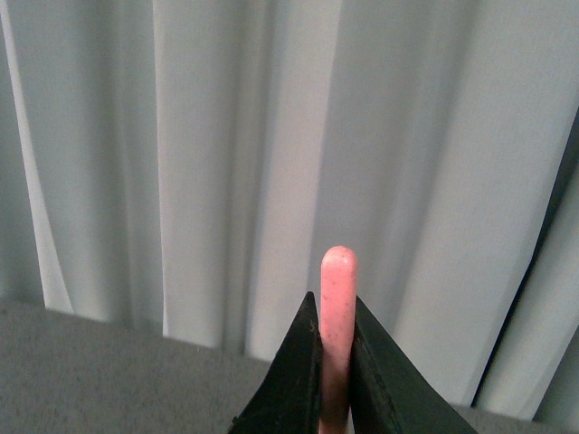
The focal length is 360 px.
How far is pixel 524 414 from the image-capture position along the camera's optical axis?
17.90 inches

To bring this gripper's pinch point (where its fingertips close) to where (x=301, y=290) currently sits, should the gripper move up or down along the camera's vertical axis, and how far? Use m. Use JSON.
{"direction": "down", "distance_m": 0.062}

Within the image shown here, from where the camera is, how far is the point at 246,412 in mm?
61

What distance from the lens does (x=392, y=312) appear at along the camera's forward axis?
46.0cm

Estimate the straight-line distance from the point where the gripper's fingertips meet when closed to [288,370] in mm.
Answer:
33

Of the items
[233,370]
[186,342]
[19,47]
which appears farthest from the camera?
[186,342]

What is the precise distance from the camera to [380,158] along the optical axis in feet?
1.223

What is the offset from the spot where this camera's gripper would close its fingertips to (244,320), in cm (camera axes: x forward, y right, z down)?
(42.9, -7.4, 12.3)

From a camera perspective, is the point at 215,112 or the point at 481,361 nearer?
the point at 215,112

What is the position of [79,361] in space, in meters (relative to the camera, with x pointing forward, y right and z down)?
(0.470, -0.277, 0.184)

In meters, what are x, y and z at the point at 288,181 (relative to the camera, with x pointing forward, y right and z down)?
(0.390, -0.002, -0.044)

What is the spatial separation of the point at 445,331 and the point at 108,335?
462 mm

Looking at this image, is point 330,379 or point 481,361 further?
point 481,361

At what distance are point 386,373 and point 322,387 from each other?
1.9 cm

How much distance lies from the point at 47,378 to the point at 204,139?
352 millimetres

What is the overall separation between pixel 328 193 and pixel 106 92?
28.4 centimetres

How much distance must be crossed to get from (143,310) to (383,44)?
0.506 meters

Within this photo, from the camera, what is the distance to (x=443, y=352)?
44.2 cm

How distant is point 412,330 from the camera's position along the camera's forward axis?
442 millimetres

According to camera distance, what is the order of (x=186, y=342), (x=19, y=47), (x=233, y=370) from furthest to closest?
1. (x=186, y=342)
2. (x=233, y=370)
3. (x=19, y=47)

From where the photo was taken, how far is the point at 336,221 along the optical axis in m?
0.398

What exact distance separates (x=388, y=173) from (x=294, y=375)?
13.40 inches

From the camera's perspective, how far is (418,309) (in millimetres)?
429

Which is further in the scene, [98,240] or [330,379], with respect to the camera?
[98,240]

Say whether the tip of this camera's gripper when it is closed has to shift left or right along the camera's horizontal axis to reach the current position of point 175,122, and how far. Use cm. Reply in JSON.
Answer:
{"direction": "left", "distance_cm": 12.7}

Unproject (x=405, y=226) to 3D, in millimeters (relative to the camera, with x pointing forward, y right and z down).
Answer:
(411, 132, 6)

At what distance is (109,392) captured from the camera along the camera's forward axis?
428mm
